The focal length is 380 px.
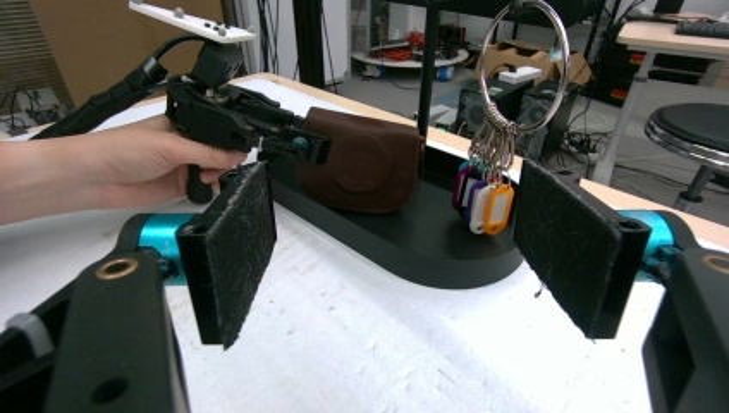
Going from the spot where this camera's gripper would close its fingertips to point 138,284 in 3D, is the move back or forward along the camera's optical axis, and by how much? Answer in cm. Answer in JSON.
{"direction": "back", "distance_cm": 4.8}

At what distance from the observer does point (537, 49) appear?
251.9 centimetres

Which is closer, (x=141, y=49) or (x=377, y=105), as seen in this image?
(x=141, y=49)

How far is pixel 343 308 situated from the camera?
10.47 inches

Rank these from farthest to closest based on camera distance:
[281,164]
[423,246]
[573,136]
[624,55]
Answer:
[624,55] > [573,136] > [281,164] > [423,246]

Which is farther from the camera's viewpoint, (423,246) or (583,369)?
(423,246)

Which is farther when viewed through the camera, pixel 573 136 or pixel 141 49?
pixel 573 136

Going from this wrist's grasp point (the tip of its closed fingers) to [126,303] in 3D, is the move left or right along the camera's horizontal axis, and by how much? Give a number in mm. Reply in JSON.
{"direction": "left", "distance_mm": 47}

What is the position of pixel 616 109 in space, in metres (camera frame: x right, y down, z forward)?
(1.671, -0.640, 2.458)

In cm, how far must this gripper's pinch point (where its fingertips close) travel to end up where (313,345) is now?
15.9

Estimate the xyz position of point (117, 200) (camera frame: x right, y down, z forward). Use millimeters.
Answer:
(-215, -5, 324)

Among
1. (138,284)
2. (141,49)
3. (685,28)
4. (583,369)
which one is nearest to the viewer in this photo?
(138,284)

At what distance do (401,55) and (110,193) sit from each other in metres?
2.892

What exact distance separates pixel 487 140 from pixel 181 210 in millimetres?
289

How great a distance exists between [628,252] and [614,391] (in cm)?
19.9

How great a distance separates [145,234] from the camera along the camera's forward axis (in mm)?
84

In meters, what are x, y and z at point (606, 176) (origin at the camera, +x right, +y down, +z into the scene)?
(1.059, -0.129, 1.626)

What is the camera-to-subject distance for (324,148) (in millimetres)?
321

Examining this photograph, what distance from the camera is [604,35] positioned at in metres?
2.352

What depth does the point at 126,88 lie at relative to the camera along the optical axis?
331mm

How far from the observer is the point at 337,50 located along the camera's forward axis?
8.010ft

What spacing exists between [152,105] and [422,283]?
54.5 centimetres

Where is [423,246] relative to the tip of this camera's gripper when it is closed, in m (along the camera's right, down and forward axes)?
(0.042, 0.028, 0.206)

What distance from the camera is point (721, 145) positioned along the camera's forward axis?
0.789m

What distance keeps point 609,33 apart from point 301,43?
80.76 inches

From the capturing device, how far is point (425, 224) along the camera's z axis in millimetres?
344

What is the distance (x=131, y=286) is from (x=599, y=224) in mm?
91
